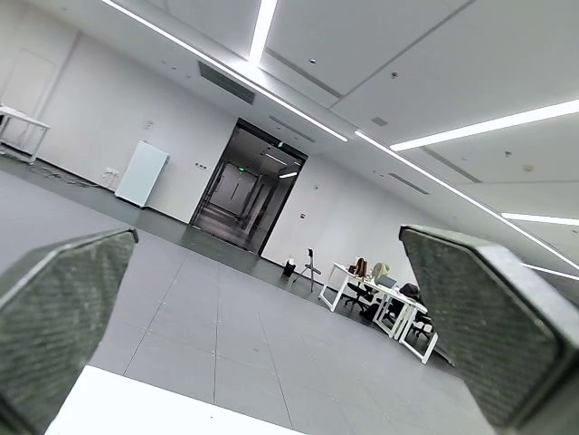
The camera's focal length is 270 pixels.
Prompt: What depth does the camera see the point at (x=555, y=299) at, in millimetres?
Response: roughly 61 millimetres

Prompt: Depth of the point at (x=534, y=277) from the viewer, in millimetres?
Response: roughly 66 millimetres

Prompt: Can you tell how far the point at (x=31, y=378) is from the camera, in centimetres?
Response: roughly 6.5 centimetres

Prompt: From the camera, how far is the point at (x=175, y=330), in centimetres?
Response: roughly 180.6 centimetres

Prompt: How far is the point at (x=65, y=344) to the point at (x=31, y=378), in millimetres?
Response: roughly 10 millimetres

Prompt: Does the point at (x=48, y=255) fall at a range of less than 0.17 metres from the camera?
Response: yep

